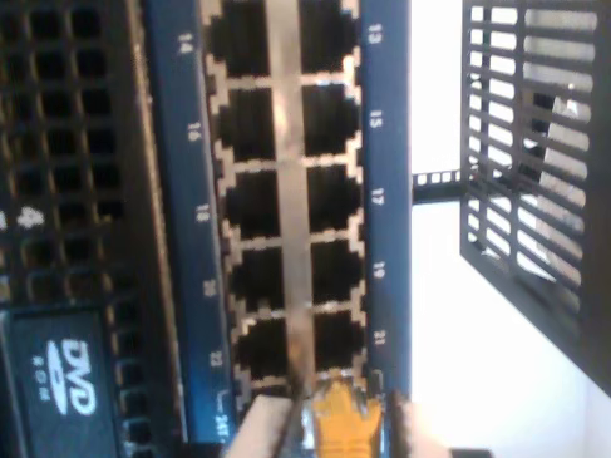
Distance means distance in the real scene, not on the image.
Let me check the distance from the point at (x=503, y=58) to the point at (x=573, y=161). Tell me briefly.

About 119 mm, straight-line.

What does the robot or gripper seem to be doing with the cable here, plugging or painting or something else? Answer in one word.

Plugging

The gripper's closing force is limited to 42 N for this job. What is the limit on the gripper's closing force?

42 N

Which object has the greater depth, the point at (x=504, y=213) or the point at (x=573, y=161)? Tell me briefly.

The point at (x=504, y=213).

So how far away from us is the spot seen at (x=55, y=379) in this picture? Answer in a sentence.

Its depth is about 131 mm.

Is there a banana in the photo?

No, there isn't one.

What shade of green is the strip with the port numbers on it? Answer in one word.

Blue

What's the spatial distance between the point at (x=208, y=348) and the spot seen at (x=55, y=379)? Answer in a sentence.

They're about 28 mm apart.

